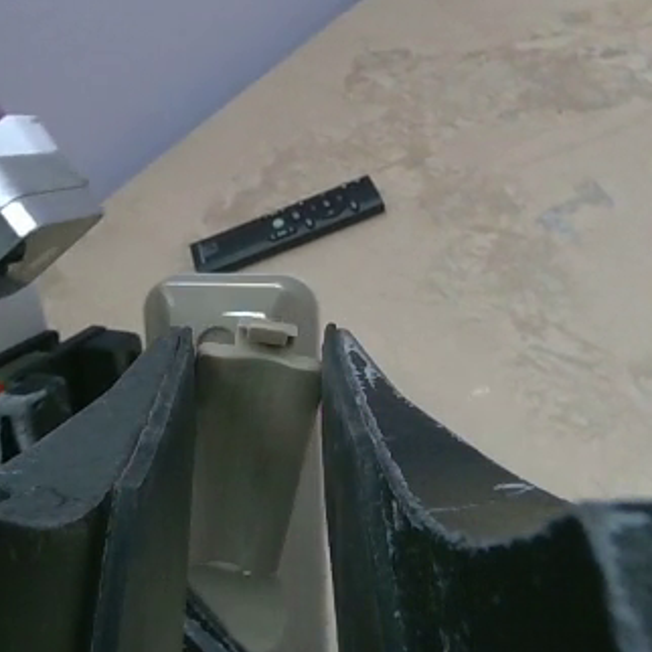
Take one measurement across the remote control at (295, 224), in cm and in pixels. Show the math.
Physical size ≈ 14.9 cm
Edges: (194, 265), (376, 192)
Size in pixels = √((376 - 194)² + (265 - 192)²) = 196 px
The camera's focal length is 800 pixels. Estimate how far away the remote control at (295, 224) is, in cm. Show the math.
Depth = focal length · physical size / size in pixels = 800 · 14.9 / 196 = 60.8 cm
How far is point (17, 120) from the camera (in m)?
0.241
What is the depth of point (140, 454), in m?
0.087
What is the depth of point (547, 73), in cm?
66.4
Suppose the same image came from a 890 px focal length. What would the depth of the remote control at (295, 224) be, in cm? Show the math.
Depth = focal length · physical size / size in pixels = 890 · 14.9 / 196 = 67.7 cm
